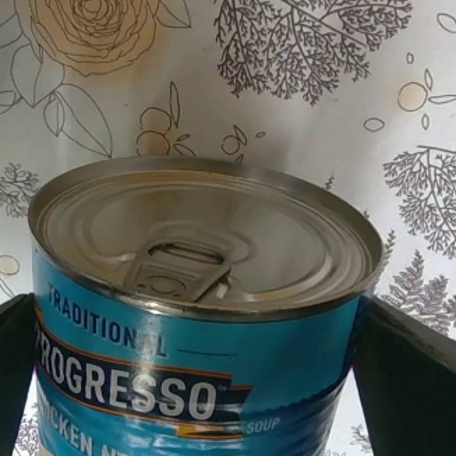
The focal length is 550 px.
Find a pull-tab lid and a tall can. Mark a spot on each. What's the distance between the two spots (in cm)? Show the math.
Pull-tab lid: at (198, 237), depth ≈ 13.0 cm
Tall can: at (201, 283), depth ≈ 11.3 cm
Offset across the image ≈ 0.9 cm
Depth offset = 13.0 - 11.3 = 1.7 cm
Total distance = sqrt(offset across the image^2 + depth offset^2) = sqrt(0.9^2 + 1.7^2) = 1.9 cm
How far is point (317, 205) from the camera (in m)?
0.155
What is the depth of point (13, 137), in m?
0.169
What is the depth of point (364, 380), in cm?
13.2
